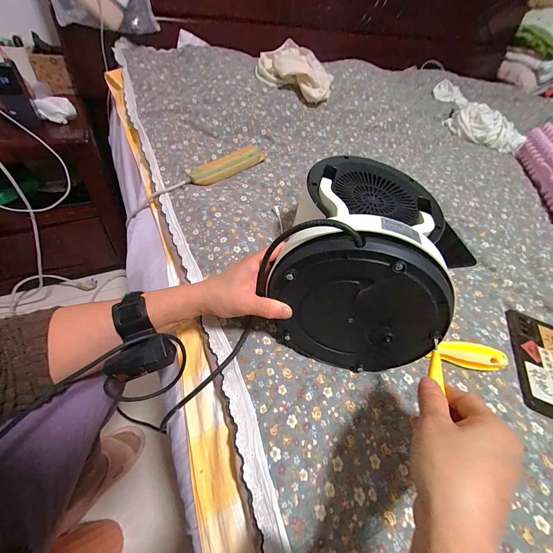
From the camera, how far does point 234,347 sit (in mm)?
360

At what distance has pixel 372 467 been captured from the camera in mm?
287

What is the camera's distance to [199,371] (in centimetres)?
37.6

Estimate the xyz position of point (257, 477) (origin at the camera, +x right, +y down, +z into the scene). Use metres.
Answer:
(-0.020, 0.208, 0.276)

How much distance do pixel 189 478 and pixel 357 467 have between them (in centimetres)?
20.1

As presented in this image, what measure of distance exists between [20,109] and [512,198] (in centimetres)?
125.0

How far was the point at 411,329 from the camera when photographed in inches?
11.19

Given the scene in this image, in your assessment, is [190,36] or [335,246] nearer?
[335,246]

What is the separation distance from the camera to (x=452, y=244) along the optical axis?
0.54 m

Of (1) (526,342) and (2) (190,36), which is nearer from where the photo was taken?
(1) (526,342)

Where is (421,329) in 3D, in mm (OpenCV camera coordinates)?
(152, 56, 281)

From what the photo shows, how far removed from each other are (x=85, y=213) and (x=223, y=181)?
0.58 metres

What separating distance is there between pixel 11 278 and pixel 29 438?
0.81 meters

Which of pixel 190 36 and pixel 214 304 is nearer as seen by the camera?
pixel 214 304

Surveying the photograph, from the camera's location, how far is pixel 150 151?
24.41 inches

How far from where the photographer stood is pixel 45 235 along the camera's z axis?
846mm

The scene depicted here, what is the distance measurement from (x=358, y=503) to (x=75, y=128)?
39.32 inches

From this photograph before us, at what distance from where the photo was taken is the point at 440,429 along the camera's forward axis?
19.4 centimetres

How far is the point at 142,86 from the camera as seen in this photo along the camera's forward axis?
2.350 feet

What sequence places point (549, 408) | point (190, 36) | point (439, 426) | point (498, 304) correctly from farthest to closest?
point (190, 36) → point (498, 304) → point (549, 408) → point (439, 426)

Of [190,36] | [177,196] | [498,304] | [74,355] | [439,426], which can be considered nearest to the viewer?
[439,426]

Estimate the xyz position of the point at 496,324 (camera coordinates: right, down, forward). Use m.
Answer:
(0.342, 0.074, 0.415)

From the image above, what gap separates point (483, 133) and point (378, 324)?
0.92 metres
